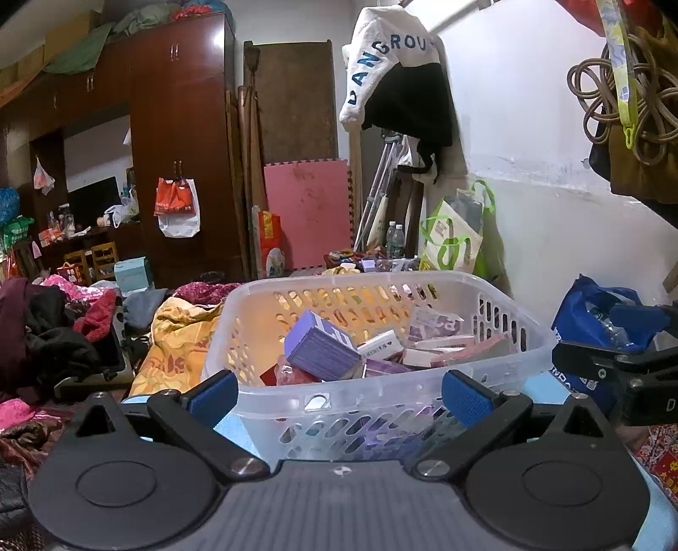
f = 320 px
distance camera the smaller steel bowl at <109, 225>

not visible

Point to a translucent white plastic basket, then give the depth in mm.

<500, 360>, 201 mm

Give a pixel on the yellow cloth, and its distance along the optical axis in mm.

<178, 339>, 968 mm

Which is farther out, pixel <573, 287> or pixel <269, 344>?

pixel <573, 287>

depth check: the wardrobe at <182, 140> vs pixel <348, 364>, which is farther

the wardrobe at <182, 140>

